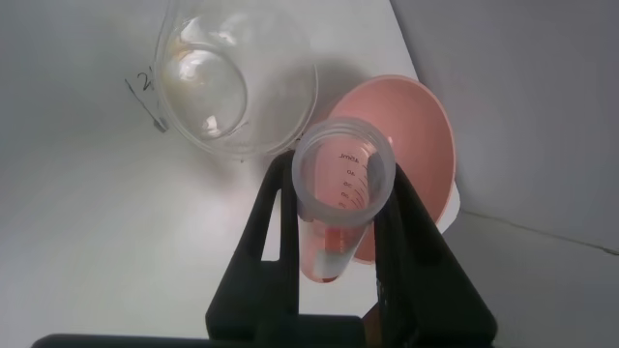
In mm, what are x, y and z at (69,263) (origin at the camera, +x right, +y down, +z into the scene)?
(-164, 59, 214)

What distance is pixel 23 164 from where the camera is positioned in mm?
195

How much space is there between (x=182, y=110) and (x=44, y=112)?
0.082m

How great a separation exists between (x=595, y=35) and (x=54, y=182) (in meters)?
0.374

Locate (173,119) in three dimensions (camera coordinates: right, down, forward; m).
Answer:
(-0.098, -0.043, 0.230)

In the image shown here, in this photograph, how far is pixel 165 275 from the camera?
247mm

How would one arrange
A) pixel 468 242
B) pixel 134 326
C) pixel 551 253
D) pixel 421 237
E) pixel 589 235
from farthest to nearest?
pixel 468 242, pixel 551 253, pixel 589 235, pixel 134 326, pixel 421 237

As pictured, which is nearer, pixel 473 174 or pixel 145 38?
pixel 145 38

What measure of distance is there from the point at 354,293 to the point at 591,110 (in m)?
0.268

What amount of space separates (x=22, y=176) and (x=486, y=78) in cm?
36.8

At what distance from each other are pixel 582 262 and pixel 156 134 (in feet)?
1.445

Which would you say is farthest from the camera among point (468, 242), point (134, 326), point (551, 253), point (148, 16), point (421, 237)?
point (468, 242)

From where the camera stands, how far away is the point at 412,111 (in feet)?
0.910

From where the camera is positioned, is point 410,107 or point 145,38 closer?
point 145,38

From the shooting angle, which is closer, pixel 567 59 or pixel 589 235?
pixel 567 59

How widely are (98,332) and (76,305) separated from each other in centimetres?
2.6

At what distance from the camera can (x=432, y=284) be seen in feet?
0.242

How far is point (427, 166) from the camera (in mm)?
297

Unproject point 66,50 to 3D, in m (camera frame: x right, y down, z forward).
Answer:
(-0.153, -0.081, 0.197)

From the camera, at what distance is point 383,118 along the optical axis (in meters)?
0.289

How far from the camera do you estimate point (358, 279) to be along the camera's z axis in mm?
346

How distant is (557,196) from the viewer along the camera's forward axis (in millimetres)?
309

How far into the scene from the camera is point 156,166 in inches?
9.13
